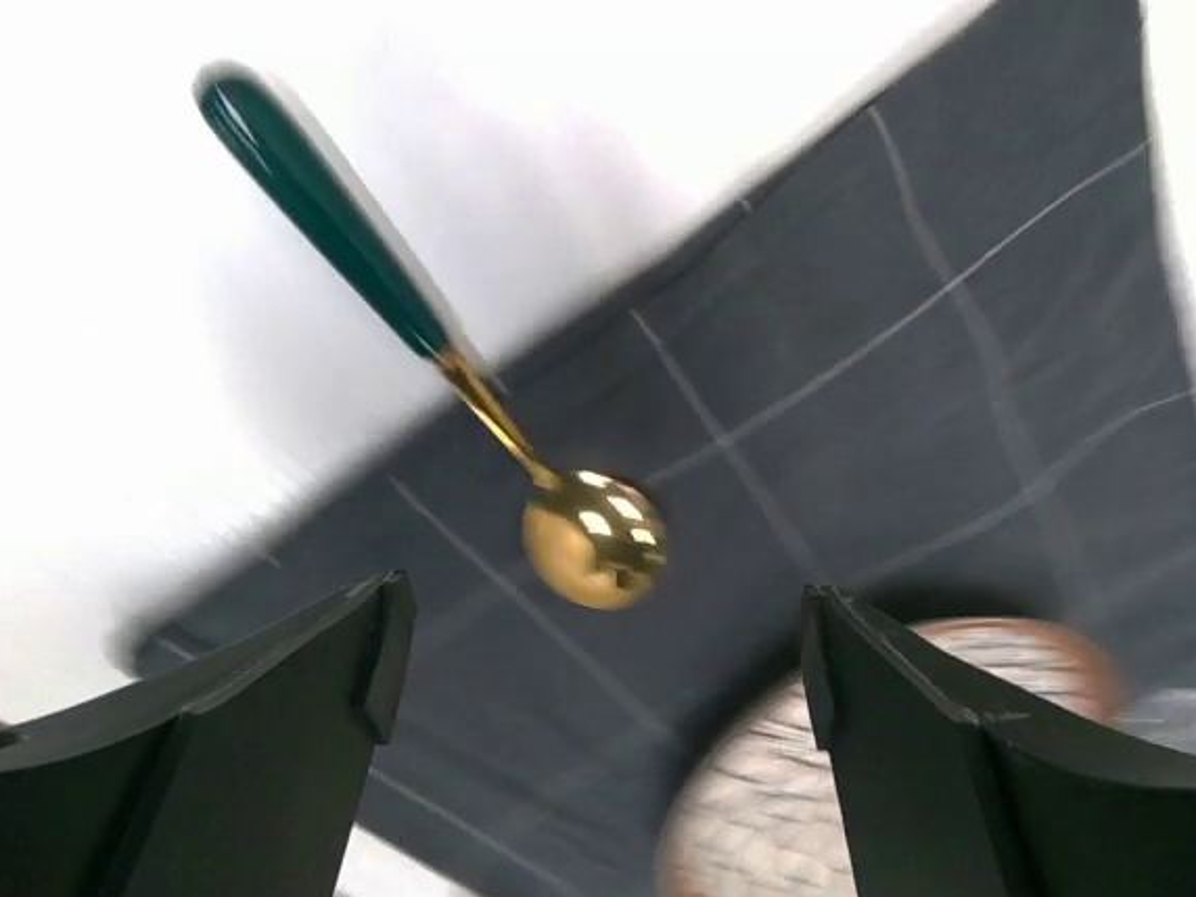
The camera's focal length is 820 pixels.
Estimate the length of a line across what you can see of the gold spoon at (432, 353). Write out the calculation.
True size ≈ 19.1 cm
Edges: (197, 86), (643, 593)
Apparent size = √((643 - 197)² + (593 - 86)²) = 675 px
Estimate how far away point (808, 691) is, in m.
0.155
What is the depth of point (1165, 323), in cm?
28.6
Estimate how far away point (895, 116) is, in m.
0.231
